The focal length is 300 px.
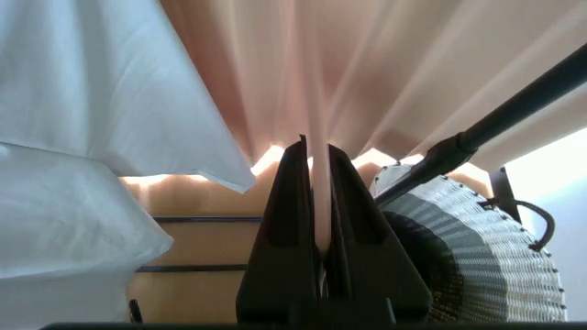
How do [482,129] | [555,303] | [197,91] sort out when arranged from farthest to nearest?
1. [555,303]
2. [197,91]
3. [482,129]

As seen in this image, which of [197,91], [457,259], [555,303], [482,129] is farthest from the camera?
[457,259]

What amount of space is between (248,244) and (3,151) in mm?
795

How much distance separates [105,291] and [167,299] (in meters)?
0.386

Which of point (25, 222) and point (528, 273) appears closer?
point (25, 222)

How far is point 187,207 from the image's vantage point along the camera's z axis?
0.981 m

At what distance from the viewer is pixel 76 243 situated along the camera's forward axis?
37.9cm

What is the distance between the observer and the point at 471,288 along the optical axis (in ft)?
2.585

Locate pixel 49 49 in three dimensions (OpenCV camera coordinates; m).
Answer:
(-0.174, -0.083, 0.207)

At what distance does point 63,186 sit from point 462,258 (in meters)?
0.909

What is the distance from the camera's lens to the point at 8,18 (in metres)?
0.175

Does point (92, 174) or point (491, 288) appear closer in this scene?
point (92, 174)

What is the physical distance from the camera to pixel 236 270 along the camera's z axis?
0.950m

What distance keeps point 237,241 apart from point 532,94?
902 mm

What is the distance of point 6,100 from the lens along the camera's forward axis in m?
0.207

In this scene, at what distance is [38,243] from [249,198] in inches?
27.86

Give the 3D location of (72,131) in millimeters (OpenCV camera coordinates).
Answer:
(-212, -33, 279)

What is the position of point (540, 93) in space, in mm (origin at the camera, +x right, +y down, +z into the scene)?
(172, -50, 205)

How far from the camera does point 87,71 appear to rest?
0.247 meters

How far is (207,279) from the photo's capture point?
3.053ft

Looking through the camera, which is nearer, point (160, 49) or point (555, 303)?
point (160, 49)

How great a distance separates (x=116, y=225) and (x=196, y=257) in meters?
0.554

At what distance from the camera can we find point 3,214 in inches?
10.82
